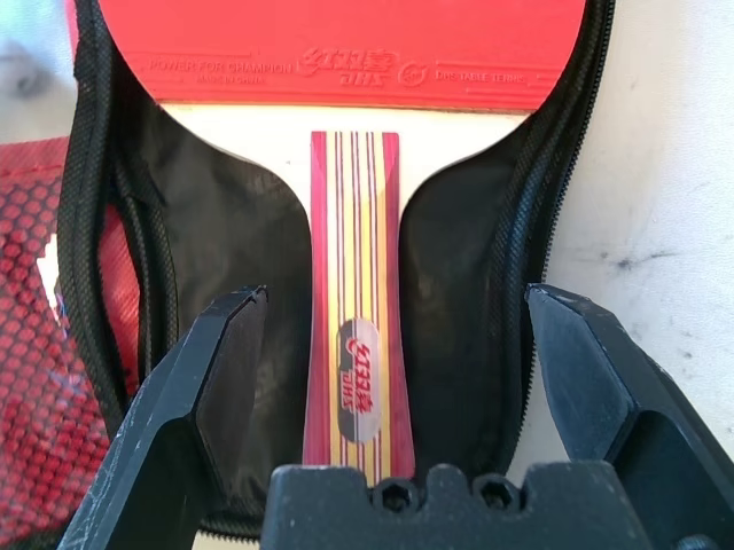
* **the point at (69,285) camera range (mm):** 133
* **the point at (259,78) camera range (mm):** 136
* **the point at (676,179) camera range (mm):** 140
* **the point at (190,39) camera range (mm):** 136
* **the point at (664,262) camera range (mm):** 138
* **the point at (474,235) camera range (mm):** 137
